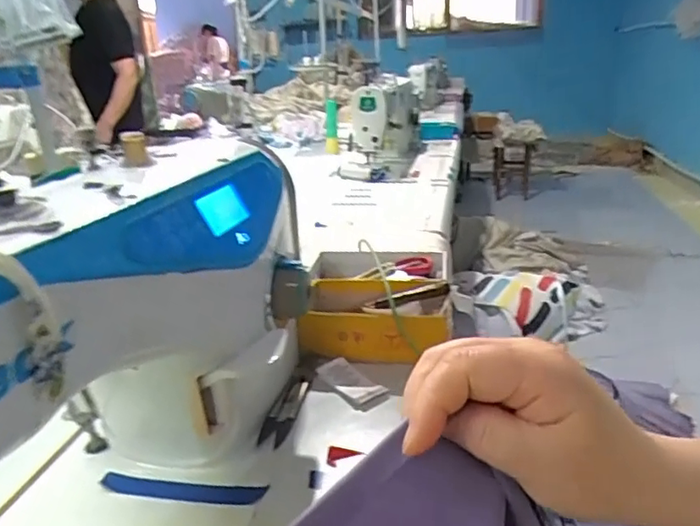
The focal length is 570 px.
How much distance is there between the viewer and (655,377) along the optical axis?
5.911 feet

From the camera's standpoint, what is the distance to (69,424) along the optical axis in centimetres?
45.2

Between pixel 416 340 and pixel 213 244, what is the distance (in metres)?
0.240

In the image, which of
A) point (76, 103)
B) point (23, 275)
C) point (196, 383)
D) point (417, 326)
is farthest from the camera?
point (76, 103)

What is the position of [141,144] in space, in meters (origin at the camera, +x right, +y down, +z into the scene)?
(-0.141, -0.080, 0.383)

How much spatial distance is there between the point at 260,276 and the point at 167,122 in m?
1.893

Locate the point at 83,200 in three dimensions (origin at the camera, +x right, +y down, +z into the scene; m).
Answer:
(-0.148, -0.035, 0.315)

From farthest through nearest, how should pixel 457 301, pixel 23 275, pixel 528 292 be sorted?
pixel 528 292 > pixel 457 301 > pixel 23 275

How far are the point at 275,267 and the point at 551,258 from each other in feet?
7.147

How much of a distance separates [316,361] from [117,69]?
2.028 m

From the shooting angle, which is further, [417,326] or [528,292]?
[528,292]

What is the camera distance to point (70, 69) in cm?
225.6

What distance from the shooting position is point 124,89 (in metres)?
2.230

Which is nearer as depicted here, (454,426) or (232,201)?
(454,426)

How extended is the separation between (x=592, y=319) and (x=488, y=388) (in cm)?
214.1

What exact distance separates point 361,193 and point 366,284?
0.691 meters

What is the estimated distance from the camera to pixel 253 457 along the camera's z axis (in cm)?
43.6

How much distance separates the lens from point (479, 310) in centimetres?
118.6

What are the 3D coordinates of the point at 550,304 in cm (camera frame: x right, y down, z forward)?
(45.9, 9.4, 130.0)

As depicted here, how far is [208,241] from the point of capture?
0.357 meters

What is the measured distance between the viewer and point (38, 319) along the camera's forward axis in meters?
0.236

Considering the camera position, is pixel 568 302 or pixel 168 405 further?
pixel 568 302

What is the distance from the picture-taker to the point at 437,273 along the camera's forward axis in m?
0.672
